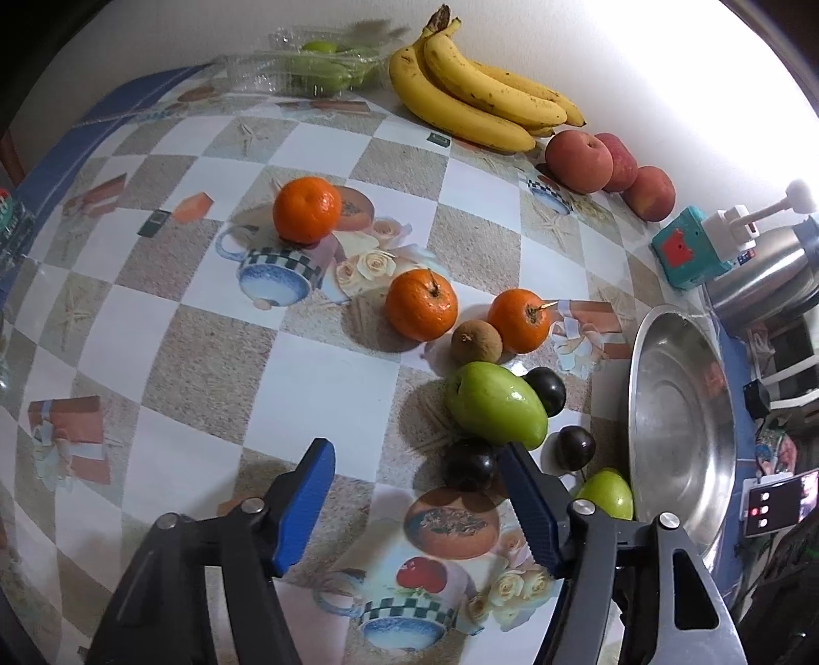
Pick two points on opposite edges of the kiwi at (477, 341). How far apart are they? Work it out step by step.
Real size ~ 2.6 cm
Endpoints: (450, 343), (501, 340)
Size in the image = sqrt((501 - 450)**2 + (343 - 340)**2) = 51 px
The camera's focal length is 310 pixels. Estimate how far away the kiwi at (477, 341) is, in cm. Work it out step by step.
Distance = focal length * real size / size in the image = 310 * 2.6 / 51 = 15.8 cm
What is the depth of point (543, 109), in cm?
21.3
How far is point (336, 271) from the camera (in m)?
0.172
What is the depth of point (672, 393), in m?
0.224
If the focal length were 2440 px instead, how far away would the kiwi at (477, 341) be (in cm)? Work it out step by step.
Distance = focal length * real size / size in the image = 2440 * 2.6 / 51 = 124.4 cm
